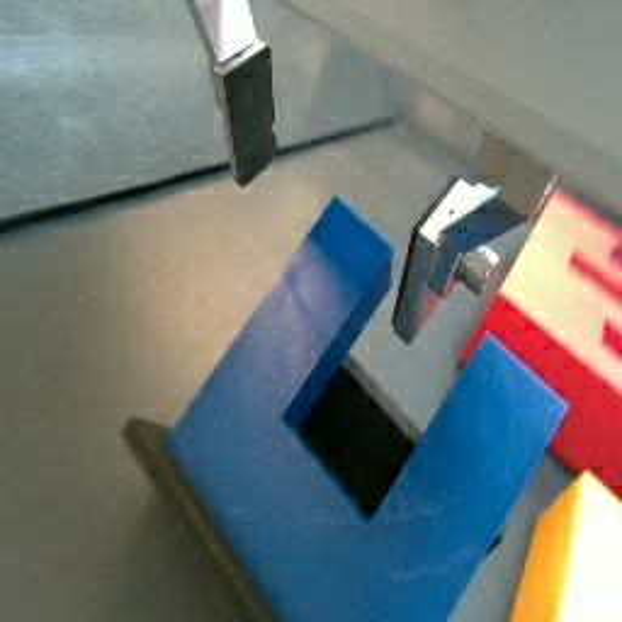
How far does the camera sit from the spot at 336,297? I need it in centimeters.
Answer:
approx. 14.2 cm
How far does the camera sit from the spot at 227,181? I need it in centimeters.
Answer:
approx. 32.3 cm
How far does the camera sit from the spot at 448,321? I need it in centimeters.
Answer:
approx. 29.9 cm
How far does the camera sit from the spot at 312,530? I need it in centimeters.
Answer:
approx. 12.2 cm
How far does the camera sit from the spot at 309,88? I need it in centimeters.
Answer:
approx. 41.4 cm
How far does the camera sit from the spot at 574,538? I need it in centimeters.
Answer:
approx. 16.4 cm
